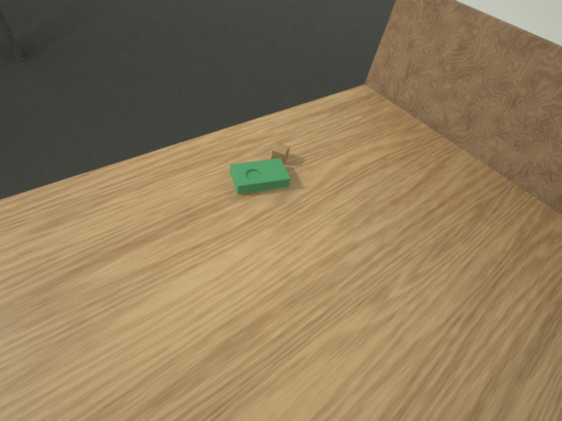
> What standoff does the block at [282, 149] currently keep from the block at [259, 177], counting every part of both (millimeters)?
9
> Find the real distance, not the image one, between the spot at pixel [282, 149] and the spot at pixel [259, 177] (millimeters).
86
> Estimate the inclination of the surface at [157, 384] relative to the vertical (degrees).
90
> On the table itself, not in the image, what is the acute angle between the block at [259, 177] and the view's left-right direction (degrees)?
19
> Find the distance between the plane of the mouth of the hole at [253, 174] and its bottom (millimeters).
4
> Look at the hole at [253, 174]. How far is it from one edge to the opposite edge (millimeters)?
29
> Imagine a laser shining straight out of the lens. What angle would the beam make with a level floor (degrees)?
49
